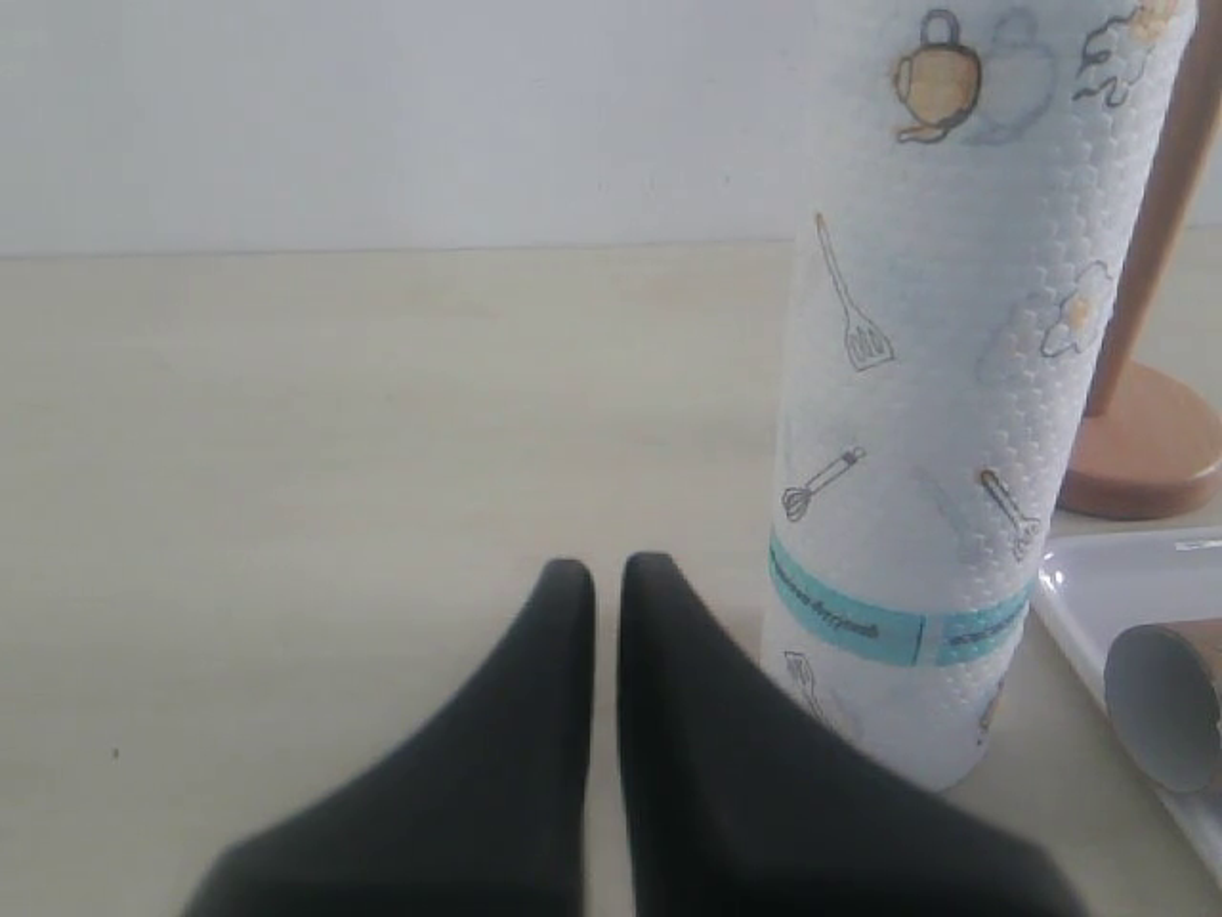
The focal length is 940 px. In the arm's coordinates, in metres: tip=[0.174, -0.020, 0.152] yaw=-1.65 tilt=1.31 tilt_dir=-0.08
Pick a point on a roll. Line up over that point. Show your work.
Roll: at (957, 423)
Going straight down, the gripper lands: below the image
Offset right in the image ≈ 0.083 m
Offset up in the image ≈ 0.105 m
Image right, in the arm's axes = (cos(yaw), sin(yaw)) = (cos(-1.65), sin(-1.65)) = (-0.079, -0.997)
Image up, in the arm's axes = (-sin(yaw), cos(yaw)) = (0.997, -0.079)
Move = offset right * image right + offset up * image up = 0.083 * (-0.079, -0.997) + 0.105 * (0.997, -0.079) = (0.098, -0.091) m
New position = tip + move = (0.174, -0.020) + (0.098, -0.091) = (0.272, -0.111) m
Length of the move = sqrt(0.098^2 + (-0.091)^2) = 0.134 m
Already lined up (within 0.02 m)? 0.134 >= 0.02, so no
